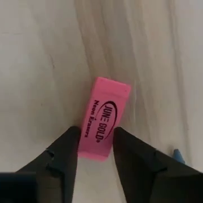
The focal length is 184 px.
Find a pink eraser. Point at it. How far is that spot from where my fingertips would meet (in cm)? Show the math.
Where the fingertips would meet: at (97, 134), depth ≈ 10.9 cm
Pink eraser: at (104, 127), depth ≈ 8.8 cm
Ahead = object depth - fingertip depth = 8.8 - 10.9 = -2.1 cm
Right of the fingertips ≈ 0.1 cm
Down from the fingertips ≈ -0.7 cm
Straight-line distance = sqrt(ahead^2 + right^2 + down^2) = sqrt((-2.1)^2 + 0.1^2 + (-0.7)^2) = 2.2 cm
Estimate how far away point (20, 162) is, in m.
0.10
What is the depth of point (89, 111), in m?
0.09
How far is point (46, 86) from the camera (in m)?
0.09
